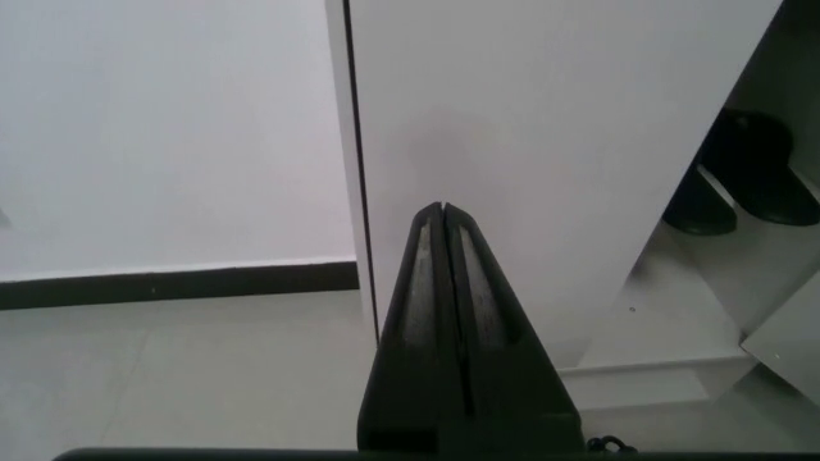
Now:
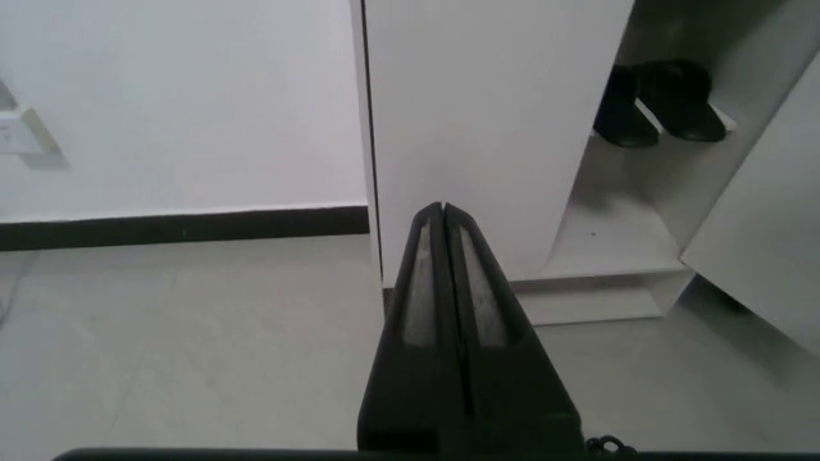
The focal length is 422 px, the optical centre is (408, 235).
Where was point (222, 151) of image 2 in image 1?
[192, 206]
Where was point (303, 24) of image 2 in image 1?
[282, 65]
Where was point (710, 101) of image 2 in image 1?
[792, 166]
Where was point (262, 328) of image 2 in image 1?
[238, 416]
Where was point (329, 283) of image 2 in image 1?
[319, 356]
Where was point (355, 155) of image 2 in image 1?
[349, 209]
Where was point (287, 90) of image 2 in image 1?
[266, 139]
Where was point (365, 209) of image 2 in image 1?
[362, 266]
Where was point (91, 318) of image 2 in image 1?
[38, 399]
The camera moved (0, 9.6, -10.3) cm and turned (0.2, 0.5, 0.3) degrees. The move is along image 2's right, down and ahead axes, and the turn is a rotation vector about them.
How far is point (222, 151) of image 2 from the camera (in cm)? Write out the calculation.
In image 1: (192, 206)
Lens distortion: small
With the camera's turn undone = (192, 206) rotated by (-0.2, -0.5, -0.3) degrees = (187, 208)
Shift in y = 208 − 151 = 57 px
Pixels from centre = 208 − 235 = -27 px
Depth = (focal length × move down − pixels from centre × move ahead) / shift = (422 × 9.6 − (-27) × (-10.3)) / 57 = (4051.2 − 278.1) / 57 = 3773.1 / 57 = 66.2 cm
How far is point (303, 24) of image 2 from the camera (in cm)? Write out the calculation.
In image 1: (282, 65)
Lens distortion: small
With the camera's turn undone = (282, 65) rotated by (-0.2, -0.5, -0.3) degrees = (277, 67)
Shift in y = 67 − 24 = 43 px
Pixels from centre = 67 − 235 = -168 px
Depth = (focal length × move down − pixels from centre × move ahead) / shift = (422 × 9.6 − (-168) × (-10.3)) / 43 = (4051.2 − 1730.4) / 43 = 2320.8 / 43 = 54.0 cm
